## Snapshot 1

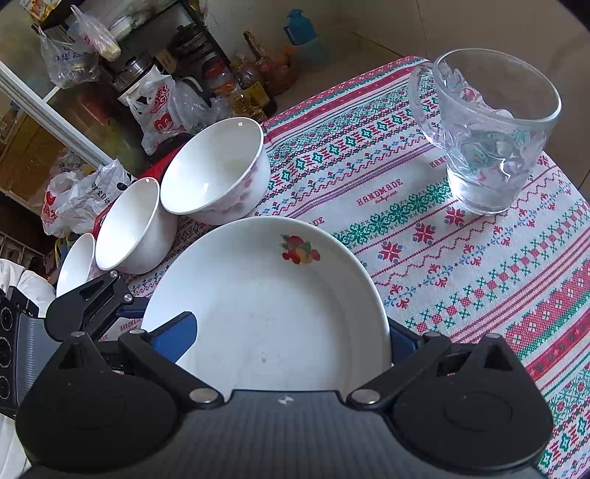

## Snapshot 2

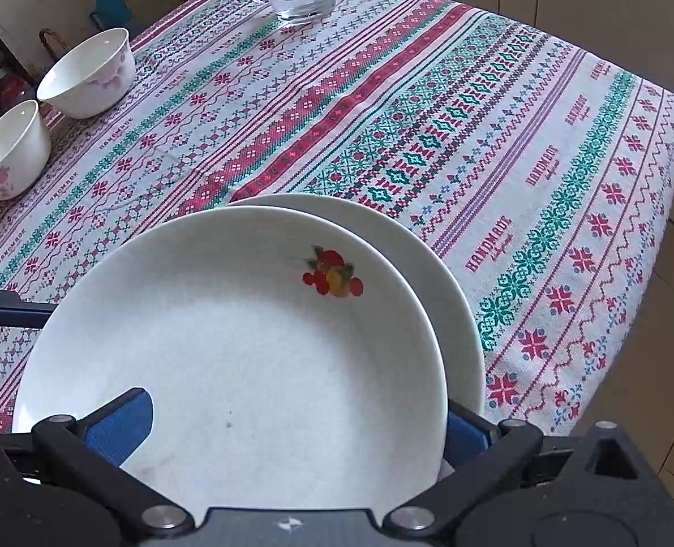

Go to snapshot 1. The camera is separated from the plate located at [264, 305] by 171 mm.
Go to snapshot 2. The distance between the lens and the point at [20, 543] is 36 mm.
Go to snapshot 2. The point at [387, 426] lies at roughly 133 mm from the camera.
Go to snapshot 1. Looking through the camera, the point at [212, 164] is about 272 mm away.
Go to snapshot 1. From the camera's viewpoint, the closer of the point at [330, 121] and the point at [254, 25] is the point at [330, 121].
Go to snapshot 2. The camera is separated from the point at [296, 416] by 153 mm.
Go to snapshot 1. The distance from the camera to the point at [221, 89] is 1186 mm.
